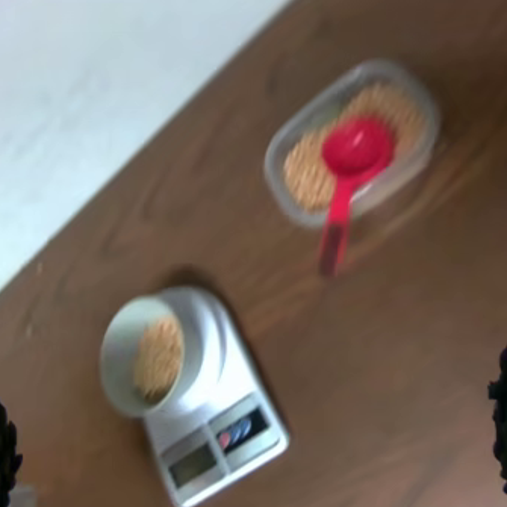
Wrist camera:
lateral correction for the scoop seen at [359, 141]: right
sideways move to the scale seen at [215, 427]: left: 2.4 cm
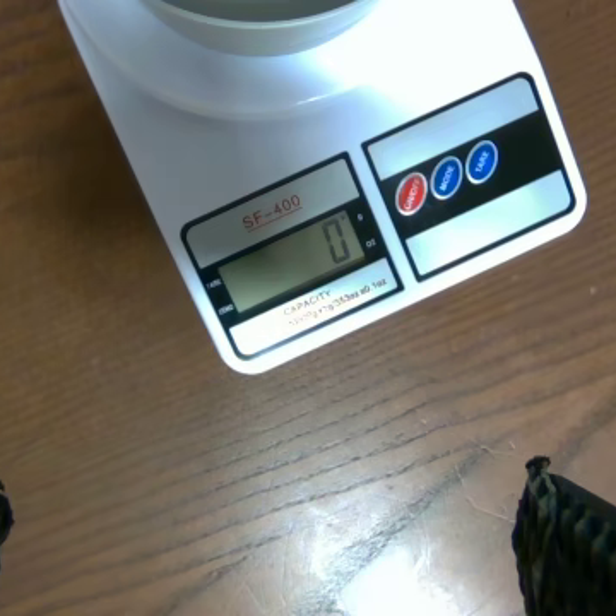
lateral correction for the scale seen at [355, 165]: right
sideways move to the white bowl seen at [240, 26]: left: 0.6 cm
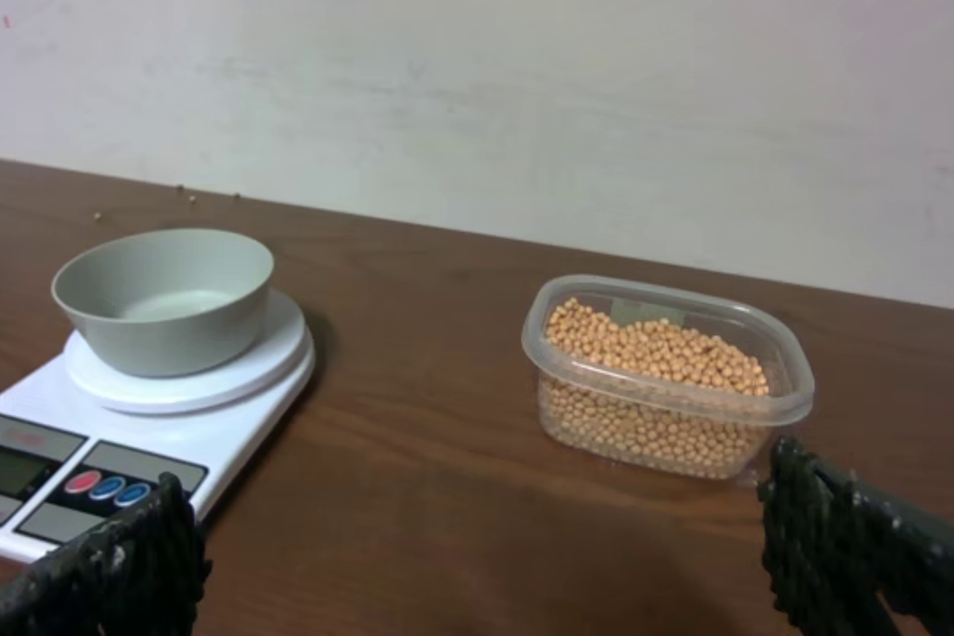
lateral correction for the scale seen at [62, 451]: left
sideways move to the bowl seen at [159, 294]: left: 20.6 cm
